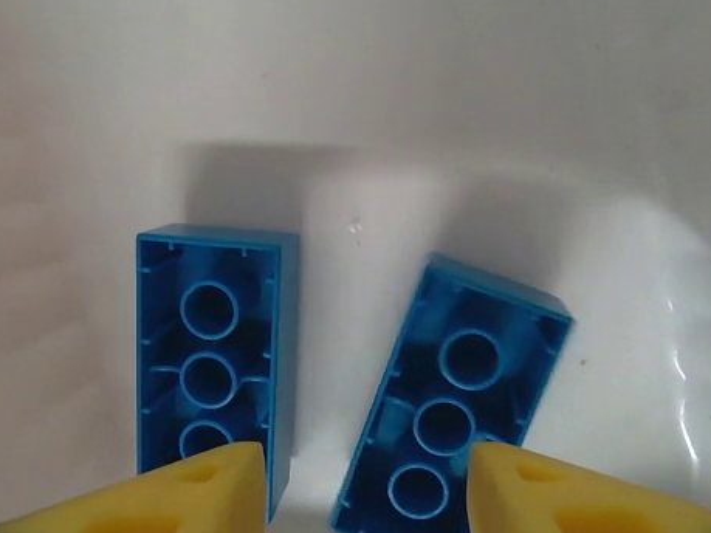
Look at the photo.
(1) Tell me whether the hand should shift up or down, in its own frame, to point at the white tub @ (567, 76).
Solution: It's up.
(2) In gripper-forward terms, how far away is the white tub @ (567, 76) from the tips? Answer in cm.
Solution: About 6.9 centimeters along the axis.
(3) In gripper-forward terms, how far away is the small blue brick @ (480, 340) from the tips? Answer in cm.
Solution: About 3.7 centimeters along the axis.
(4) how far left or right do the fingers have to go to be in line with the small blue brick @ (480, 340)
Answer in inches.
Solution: 1.0 inches to the right.
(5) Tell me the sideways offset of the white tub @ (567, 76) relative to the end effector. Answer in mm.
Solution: Estimate: 45 millimeters to the right.
